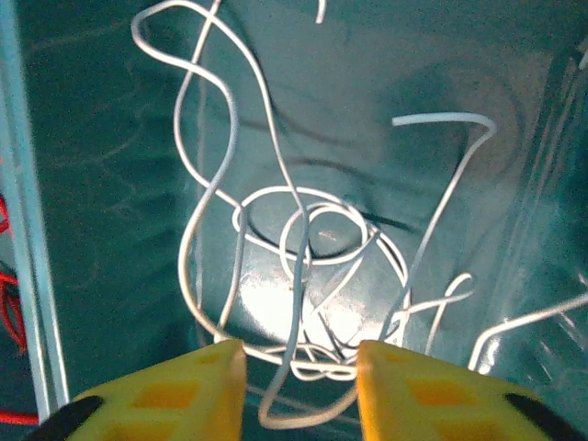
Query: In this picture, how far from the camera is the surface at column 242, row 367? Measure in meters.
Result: About 0.095 m.
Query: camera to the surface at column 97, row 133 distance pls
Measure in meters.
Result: About 0.111 m.
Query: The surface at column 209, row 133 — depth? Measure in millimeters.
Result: About 143 mm.
